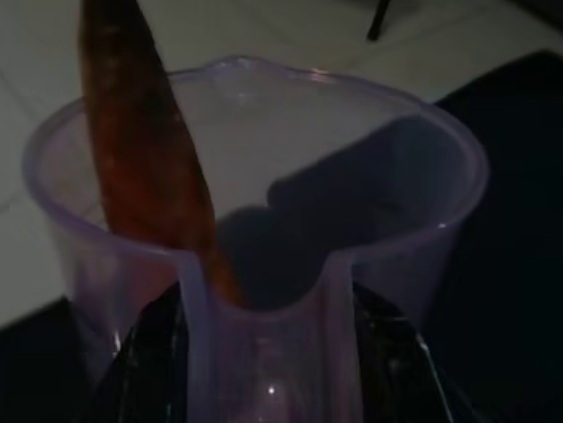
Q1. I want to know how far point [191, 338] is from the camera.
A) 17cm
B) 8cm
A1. B

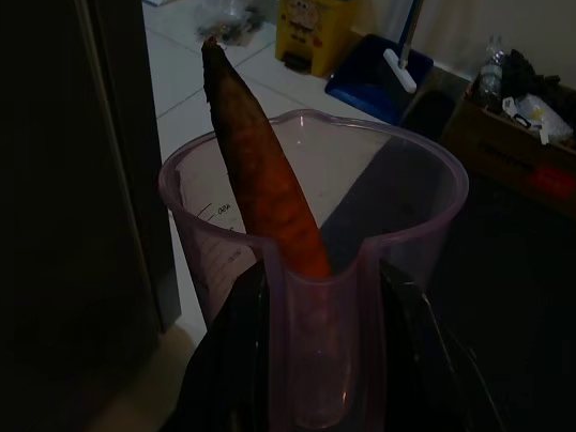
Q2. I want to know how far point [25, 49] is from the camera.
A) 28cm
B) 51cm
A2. A

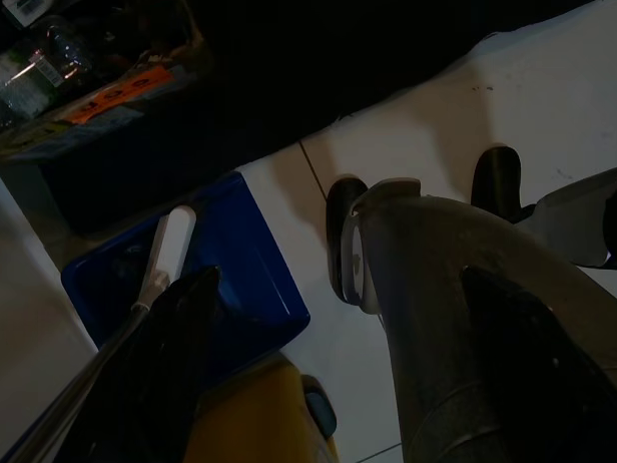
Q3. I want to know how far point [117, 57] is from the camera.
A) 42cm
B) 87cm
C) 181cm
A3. A

